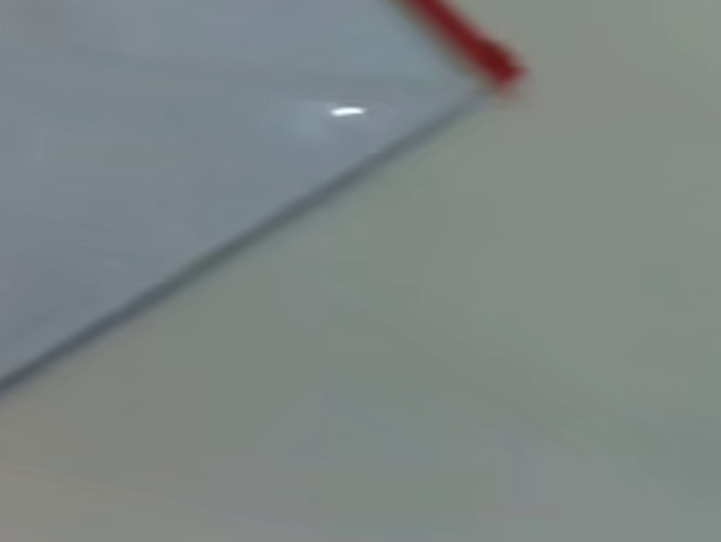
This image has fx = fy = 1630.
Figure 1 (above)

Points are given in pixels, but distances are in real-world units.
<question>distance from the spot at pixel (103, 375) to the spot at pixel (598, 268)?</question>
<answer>16.6 centimeters</answer>
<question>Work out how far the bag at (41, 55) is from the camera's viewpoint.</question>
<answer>59.1 centimeters</answer>
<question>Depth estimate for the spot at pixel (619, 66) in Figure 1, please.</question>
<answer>59.2 centimeters</answer>
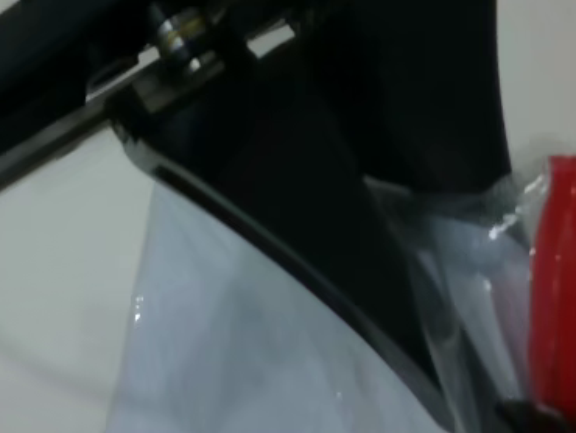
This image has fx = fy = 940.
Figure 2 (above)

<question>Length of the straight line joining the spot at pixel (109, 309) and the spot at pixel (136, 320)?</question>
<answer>1.0 centimeters</answer>
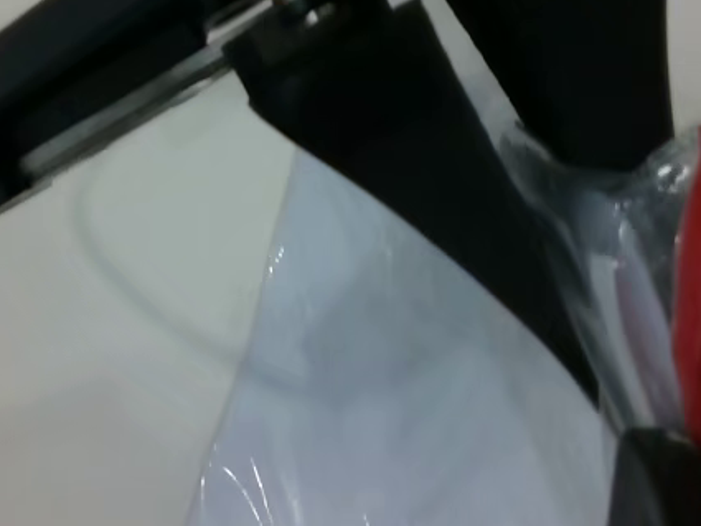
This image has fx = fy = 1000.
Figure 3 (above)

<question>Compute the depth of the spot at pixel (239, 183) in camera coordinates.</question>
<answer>32.2 centimeters</answer>
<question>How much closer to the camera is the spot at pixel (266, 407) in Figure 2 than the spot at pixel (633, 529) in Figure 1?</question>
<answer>20.1 centimeters</answer>
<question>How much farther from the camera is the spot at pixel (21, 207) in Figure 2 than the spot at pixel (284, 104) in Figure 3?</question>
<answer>21.1 centimeters</answer>
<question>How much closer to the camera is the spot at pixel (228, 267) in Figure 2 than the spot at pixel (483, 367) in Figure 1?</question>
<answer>20.5 centimeters</answer>
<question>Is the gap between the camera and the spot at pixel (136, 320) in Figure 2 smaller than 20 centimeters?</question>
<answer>no</answer>
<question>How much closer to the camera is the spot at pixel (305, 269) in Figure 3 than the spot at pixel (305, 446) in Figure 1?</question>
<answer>20.6 centimeters</answer>
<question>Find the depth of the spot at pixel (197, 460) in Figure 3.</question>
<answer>29.8 centimeters</answer>
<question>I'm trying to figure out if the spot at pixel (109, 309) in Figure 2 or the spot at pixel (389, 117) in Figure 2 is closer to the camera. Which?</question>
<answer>the spot at pixel (389, 117) in Figure 2</answer>
